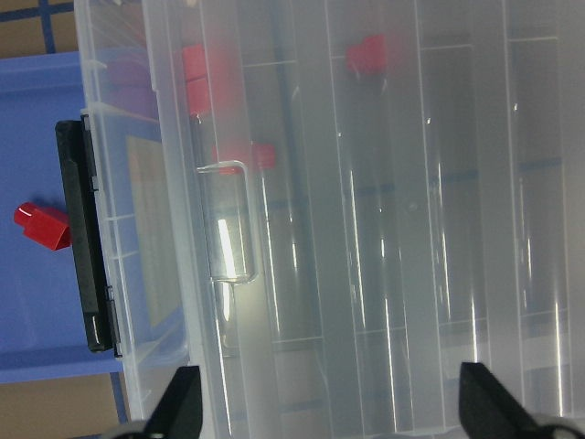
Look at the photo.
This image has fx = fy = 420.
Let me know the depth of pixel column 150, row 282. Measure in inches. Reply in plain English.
Measured from the camera, pixel column 150, row 282 is 13.2in away.
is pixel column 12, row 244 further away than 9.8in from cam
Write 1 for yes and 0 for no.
1
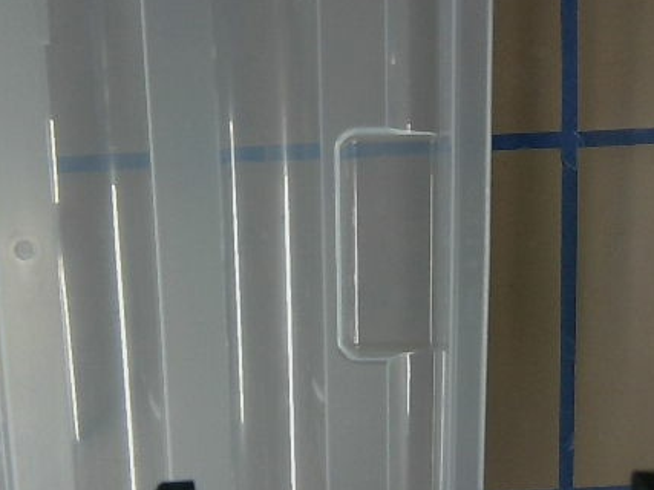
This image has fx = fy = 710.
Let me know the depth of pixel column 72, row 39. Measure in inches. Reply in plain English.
Measured from the camera, pixel column 72, row 39 is 16.1in away.
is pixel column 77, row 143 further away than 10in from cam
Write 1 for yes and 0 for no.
1
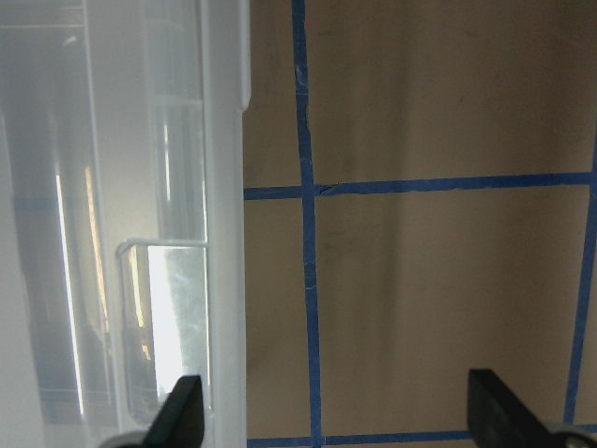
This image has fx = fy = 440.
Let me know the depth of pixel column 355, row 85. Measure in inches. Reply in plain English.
Measured from the camera, pixel column 355, row 85 is 13.3in away.
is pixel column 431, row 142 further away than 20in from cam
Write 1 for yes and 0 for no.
0
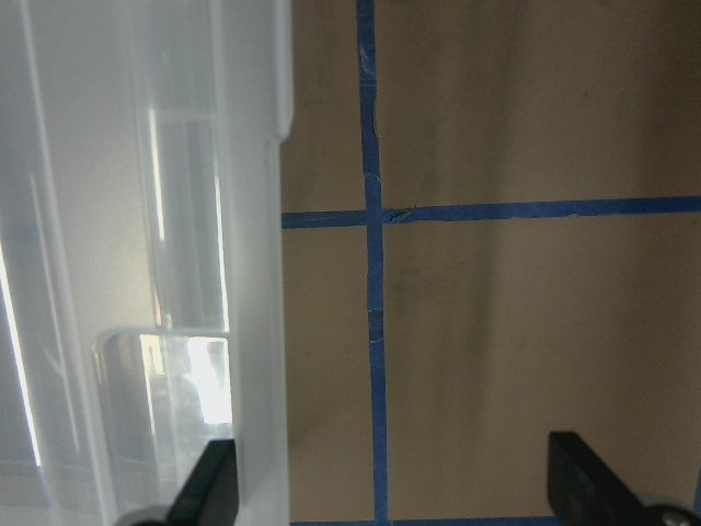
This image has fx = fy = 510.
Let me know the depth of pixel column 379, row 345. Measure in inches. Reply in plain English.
Measured from the camera, pixel column 379, row 345 is 13.4in away.
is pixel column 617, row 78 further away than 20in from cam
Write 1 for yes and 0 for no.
0
